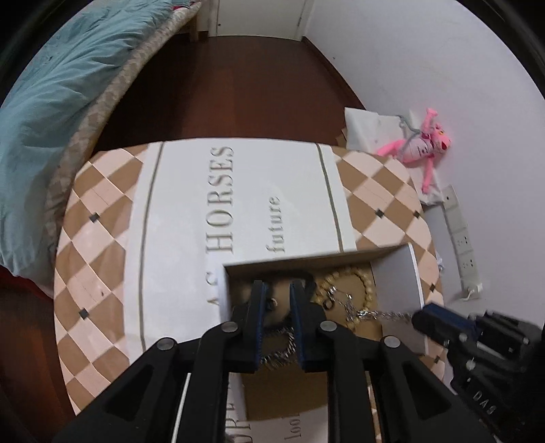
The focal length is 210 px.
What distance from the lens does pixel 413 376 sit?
0.048 m

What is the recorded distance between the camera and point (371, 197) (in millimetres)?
276

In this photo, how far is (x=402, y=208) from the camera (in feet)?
0.925

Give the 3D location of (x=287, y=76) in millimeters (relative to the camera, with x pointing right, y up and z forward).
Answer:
(86, 1040, 1117)

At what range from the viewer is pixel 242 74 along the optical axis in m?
1.045

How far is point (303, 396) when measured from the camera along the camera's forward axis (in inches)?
6.73

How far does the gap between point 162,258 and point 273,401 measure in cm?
19.1

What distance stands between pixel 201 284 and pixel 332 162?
236mm

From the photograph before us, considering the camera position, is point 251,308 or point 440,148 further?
point 440,148

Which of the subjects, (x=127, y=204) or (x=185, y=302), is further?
(x=127, y=204)

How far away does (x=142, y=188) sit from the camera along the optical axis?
0.713 ft

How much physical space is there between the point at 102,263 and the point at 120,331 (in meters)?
0.080

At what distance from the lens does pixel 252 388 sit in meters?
0.166

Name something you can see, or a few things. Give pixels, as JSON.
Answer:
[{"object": "small ring", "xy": [271, 302]}]

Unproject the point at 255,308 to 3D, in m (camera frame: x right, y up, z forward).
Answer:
(-0.009, -0.036, 0.094)

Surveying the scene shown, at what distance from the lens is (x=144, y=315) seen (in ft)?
0.564

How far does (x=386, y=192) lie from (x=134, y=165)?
36.8 cm

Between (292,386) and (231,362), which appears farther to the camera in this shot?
(292,386)
